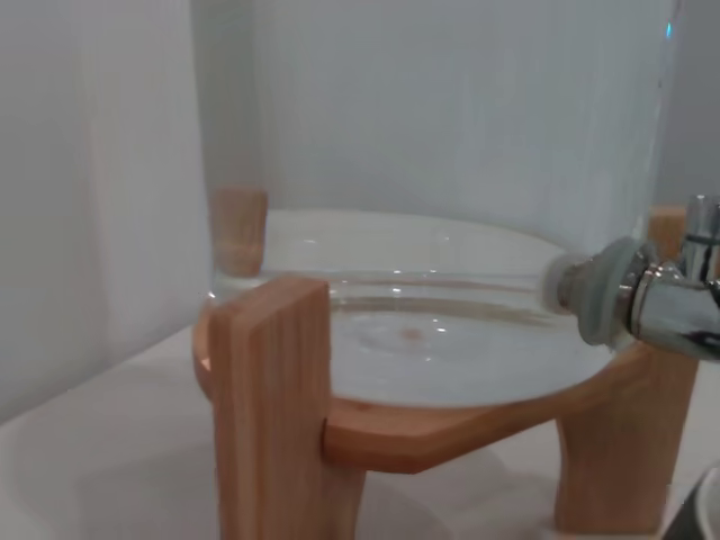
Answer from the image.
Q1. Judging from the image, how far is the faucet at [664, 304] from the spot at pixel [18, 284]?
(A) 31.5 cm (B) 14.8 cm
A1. A

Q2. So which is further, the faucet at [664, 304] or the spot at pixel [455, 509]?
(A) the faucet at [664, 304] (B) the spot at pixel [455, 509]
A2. B

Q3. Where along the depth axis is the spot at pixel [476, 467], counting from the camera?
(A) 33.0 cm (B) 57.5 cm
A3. A

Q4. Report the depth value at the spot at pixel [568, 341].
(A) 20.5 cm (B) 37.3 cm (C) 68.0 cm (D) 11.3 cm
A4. A

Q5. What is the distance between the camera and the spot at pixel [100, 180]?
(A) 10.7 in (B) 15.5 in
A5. B

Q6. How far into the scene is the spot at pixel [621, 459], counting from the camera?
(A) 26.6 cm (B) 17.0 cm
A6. A

